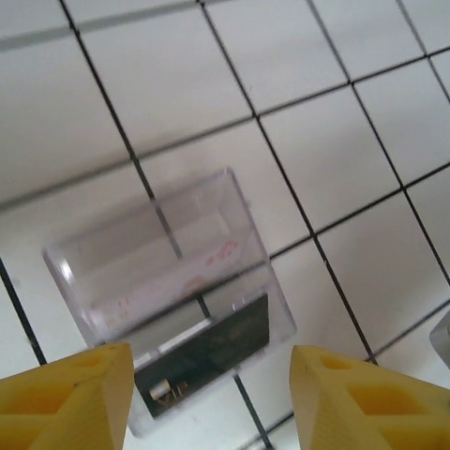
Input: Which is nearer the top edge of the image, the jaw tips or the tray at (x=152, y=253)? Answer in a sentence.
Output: The tray at (x=152, y=253) is nearer the top of the image than the jaw tips.
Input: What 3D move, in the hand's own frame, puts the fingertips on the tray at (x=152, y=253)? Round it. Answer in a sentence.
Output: Shift 4 centimetres to the left, 5 centimetres down and 14 centimetres forward.
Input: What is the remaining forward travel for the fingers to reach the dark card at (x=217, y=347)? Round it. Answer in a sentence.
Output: The gripper's remaining advance to be level with the dark card at (x=217, y=347) is 9 centimetres.
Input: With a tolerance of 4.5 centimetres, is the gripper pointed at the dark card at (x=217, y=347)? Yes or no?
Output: No
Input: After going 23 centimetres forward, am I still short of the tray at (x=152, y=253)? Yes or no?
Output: No
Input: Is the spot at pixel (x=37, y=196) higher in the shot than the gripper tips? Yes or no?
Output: Yes.
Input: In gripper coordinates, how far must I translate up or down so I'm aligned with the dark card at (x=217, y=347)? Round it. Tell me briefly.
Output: Go 8 centimetres down.
